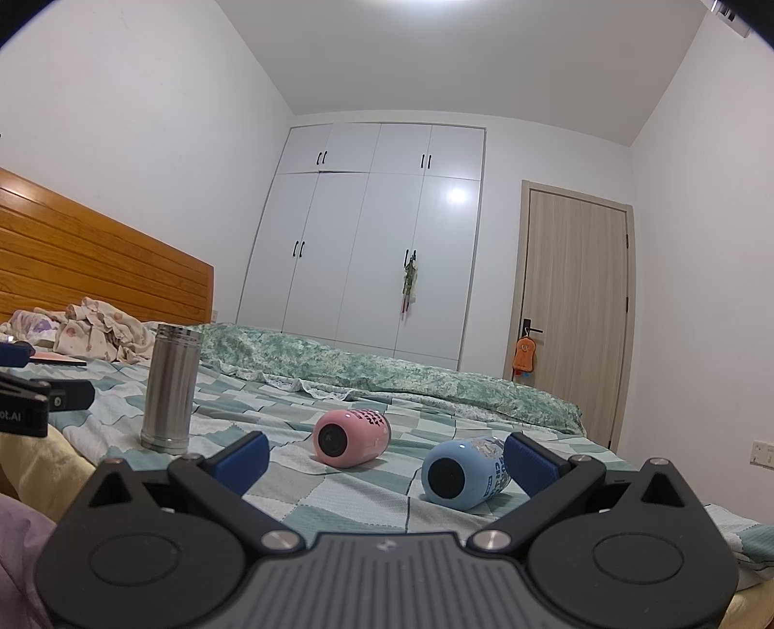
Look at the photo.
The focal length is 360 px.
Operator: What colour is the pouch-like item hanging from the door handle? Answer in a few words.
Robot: Orange
Operator: How much is the width of the pink cup located at x=350, y=437?
Robot: 8.0cm
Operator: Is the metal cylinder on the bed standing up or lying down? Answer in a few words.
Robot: Standing up
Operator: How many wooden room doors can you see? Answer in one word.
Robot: One
